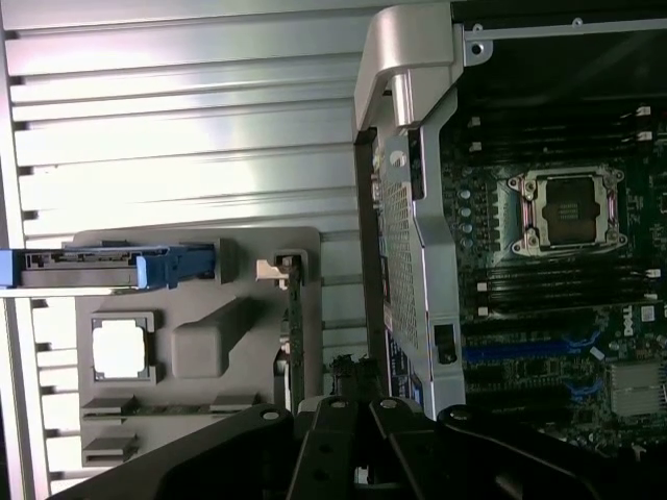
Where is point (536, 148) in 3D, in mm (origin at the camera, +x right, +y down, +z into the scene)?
(173, -91, 346)

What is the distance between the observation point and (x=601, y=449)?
0.359 meters

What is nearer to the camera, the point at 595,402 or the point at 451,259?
the point at 451,259

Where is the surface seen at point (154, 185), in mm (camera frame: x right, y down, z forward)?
(-159, -62, 367)

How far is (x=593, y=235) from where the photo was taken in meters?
0.350

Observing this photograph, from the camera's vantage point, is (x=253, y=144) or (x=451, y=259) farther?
(x=253, y=144)

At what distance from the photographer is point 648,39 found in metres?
0.238

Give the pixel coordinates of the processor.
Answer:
[118, 350]

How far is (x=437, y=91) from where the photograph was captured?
0.202m

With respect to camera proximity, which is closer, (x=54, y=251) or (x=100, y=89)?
(x=54, y=251)

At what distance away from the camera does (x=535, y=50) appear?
218mm

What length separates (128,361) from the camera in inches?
13.70

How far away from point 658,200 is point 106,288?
16.91 inches

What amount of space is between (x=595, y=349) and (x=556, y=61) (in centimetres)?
24.7

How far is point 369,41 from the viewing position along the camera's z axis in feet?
0.725

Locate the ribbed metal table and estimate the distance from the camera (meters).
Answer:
(188, 135), 0.365 meters

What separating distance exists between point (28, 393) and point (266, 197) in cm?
28.1

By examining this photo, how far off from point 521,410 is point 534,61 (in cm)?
27.9

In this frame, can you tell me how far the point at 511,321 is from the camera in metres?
0.350
